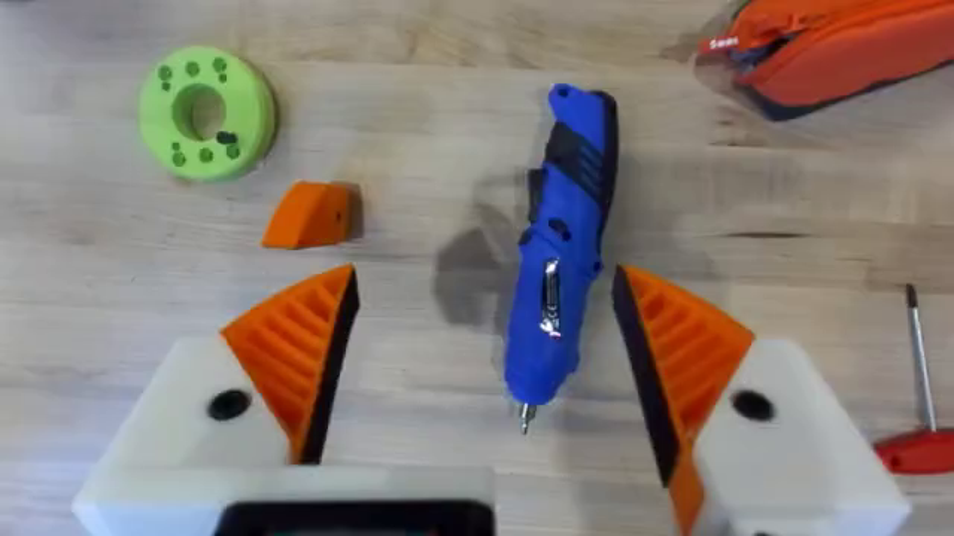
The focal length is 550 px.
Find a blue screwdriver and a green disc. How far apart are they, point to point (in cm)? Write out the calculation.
Blue screwdriver: pixel (571, 185), depth ≈ 33.6 cm
Green disc: pixel (200, 72), depth ≈ 36.1 cm
Gap across the image ≈ 25.4 cm
Depth gap = 36.1 - 33.6 = 2.5 cm
Straight-line distance = √(gap across the image² + depth gap²) = √(25.4² + 2.5²) = 25.5 cm
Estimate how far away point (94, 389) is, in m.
0.405
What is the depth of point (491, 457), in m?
0.392
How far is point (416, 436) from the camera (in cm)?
39.4
